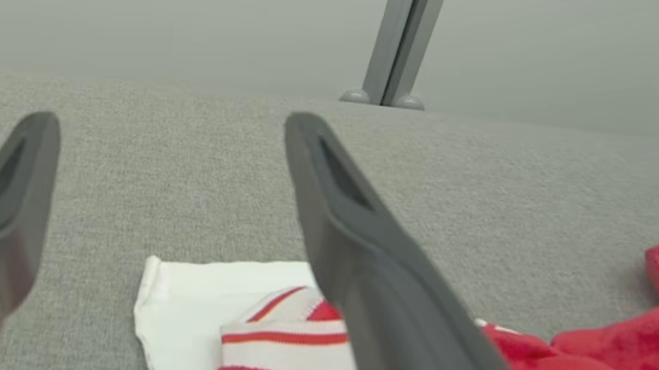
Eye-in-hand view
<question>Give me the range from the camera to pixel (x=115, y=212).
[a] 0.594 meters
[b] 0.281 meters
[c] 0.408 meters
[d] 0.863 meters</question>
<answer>b</answer>
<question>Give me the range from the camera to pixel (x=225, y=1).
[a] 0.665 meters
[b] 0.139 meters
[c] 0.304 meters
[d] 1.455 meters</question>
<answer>a</answer>
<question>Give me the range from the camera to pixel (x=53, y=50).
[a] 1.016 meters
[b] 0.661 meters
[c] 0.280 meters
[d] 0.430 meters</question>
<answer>b</answer>
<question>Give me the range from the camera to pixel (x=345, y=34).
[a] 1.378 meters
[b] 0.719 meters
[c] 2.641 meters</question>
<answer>b</answer>
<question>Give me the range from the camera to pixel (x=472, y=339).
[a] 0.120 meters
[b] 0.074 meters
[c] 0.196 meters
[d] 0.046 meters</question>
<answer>b</answer>
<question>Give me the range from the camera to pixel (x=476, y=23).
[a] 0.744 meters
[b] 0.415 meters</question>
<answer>a</answer>
